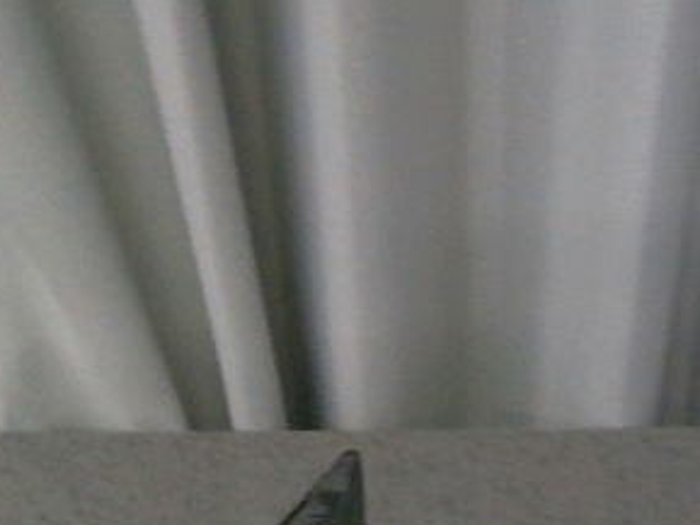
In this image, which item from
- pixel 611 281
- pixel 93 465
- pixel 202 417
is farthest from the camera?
pixel 202 417

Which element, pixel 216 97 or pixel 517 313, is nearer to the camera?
pixel 216 97

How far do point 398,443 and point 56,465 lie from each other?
6.88 inches

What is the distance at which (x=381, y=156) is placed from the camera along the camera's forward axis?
0.454m

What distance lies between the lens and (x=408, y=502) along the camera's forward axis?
1.538ft

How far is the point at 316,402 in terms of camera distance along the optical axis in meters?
0.553

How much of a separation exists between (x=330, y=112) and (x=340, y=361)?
0.145 meters

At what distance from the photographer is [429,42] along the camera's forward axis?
0.447 m

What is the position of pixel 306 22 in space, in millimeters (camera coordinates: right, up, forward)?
(-18, 102, 414)

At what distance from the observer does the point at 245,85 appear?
45.9 cm

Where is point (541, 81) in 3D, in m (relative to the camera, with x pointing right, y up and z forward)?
(0.092, 0.087, 0.456)

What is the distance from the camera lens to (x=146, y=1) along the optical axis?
0.396 m

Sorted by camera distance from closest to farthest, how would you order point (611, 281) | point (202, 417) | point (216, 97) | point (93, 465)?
point (216, 97) → point (611, 281) → point (93, 465) → point (202, 417)

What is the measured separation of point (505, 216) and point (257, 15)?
0.165 metres

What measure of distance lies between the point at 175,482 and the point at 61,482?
0.057m

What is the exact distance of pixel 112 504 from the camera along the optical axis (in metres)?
0.486

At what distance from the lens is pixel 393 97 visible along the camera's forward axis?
44.5 cm

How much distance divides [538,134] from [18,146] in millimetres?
238

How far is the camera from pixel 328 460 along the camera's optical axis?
1.638 feet

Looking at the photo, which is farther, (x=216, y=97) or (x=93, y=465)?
(x=93, y=465)

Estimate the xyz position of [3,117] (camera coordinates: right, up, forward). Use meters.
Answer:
(-0.143, 0.061, 0.422)

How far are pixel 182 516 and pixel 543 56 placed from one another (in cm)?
27.9

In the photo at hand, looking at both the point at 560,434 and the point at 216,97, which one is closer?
the point at 216,97
